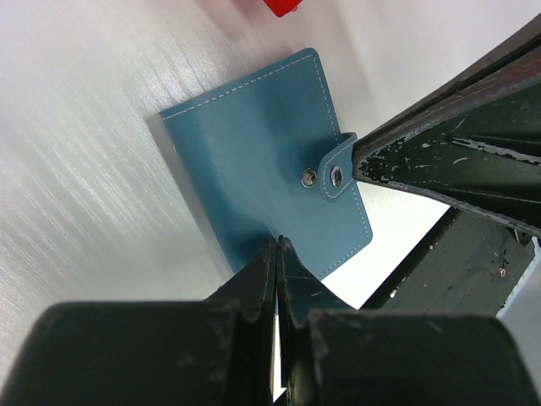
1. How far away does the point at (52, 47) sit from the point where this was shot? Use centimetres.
Maybe 11.1 cm.
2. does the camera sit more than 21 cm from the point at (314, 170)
Nope.
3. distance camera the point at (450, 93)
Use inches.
The camera is 4.3 in from the point at (450, 93).
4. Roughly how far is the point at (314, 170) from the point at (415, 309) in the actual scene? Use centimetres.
Approximately 13.4 cm.
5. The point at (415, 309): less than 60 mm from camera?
Yep.
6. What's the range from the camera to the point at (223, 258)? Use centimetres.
It's roughly 15.5 cm from the lens.
